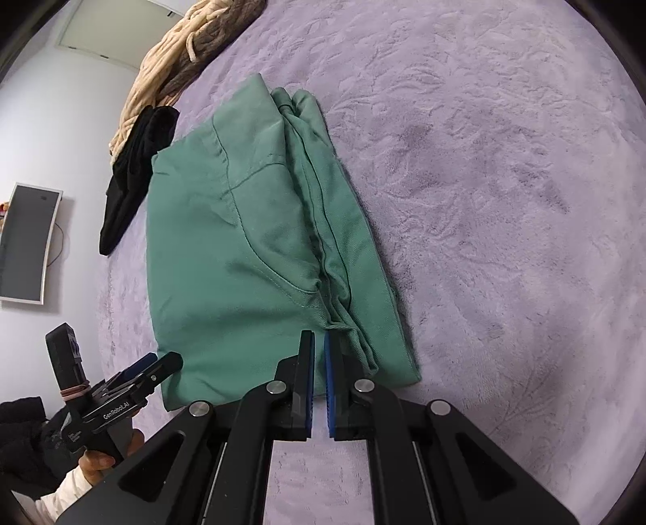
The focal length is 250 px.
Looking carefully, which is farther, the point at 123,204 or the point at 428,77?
the point at 123,204

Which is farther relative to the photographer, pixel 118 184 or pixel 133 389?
pixel 118 184

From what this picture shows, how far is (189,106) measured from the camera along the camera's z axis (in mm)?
386

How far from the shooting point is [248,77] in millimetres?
276

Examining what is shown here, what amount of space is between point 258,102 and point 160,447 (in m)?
0.232

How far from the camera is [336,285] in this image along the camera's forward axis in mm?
141

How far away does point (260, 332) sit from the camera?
151 mm

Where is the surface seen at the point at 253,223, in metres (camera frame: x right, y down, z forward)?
(-0.042, -0.033, 0.156)

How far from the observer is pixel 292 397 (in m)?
0.073

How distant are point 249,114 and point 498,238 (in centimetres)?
20.7

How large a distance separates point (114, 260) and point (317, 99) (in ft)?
2.295

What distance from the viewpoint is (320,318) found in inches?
5.05

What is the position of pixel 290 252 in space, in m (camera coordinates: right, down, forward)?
(-0.016, -0.013, 0.144)

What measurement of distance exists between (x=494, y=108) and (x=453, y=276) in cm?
12.5

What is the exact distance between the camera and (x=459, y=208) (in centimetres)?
12.3

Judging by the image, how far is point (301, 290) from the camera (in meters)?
0.132

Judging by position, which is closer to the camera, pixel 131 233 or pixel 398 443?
pixel 398 443
